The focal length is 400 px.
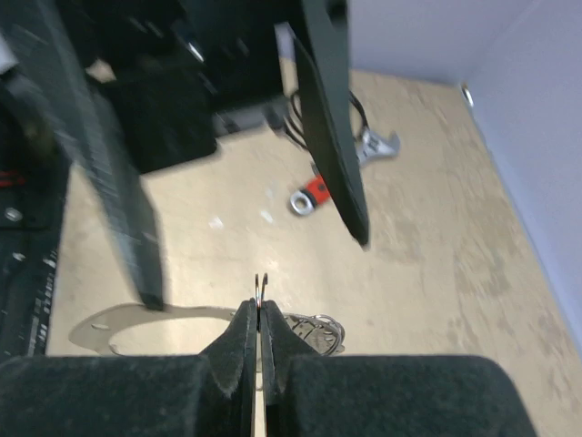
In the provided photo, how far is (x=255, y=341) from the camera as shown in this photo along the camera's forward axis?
9.9 cm

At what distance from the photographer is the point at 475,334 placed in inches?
21.88

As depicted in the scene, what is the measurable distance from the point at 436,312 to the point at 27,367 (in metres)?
0.576

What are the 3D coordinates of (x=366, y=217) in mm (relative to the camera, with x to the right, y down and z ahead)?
(26, 0, 140)

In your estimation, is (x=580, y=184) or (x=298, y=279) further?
(x=580, y=184)

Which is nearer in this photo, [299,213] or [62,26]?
[62,26]

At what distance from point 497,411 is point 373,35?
795mm

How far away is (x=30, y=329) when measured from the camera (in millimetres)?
377

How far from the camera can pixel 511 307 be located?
601 mm

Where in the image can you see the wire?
[259,299]

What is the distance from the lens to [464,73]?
0.861 m

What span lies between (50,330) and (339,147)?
38.6 centimetres

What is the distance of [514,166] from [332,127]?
2.421 feet

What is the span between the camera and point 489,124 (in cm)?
80.8

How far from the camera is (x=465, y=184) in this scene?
27.65 inches

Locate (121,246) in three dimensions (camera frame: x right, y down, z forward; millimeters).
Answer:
(-55, 9, 125)

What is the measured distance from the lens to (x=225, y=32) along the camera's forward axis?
0.502 feet

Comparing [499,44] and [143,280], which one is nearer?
[143,280]
